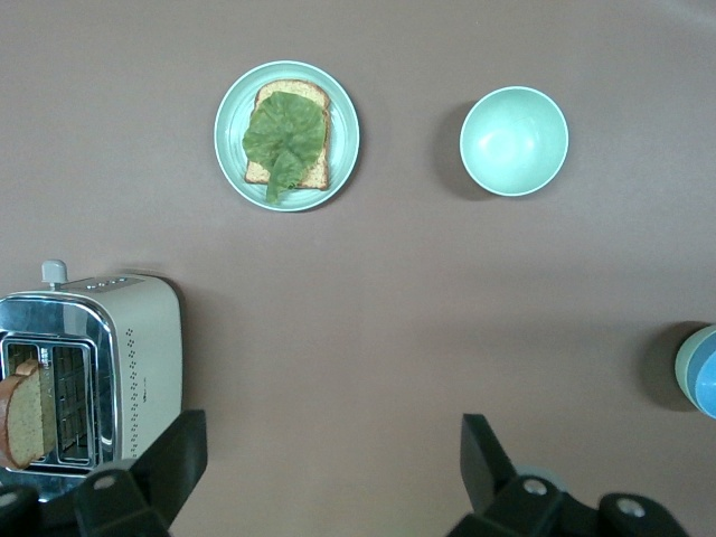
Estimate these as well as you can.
How far from the spot at (265, 77) is the spot at (290, 404)? Report lengths in cm. 47.2
What's the camera depth reading for the spot at (290, 404)? Report lengths in cm. 65.9
What's the straight distance from the spot at (123, 66) over to the spot at (290, 175)? Report lengths in cm. 29.2
Tell me the distance from the viewpoint to the spot at (123, 66). Report lengths in cm. 60.8
Camera-to-spot at (290, 175) range? Report lengths in cm. 57.8
At what distance from the camera does the spot at (265, 77) appear? Report lengths in cm. 58.7
What's the depth of the spot at (30, 283) in this frame? Report lengths in cm. 65.6
Tell me the distance between the spot at (30, 283) and the spot at (665, 473). Report lengths in cm. 99.7
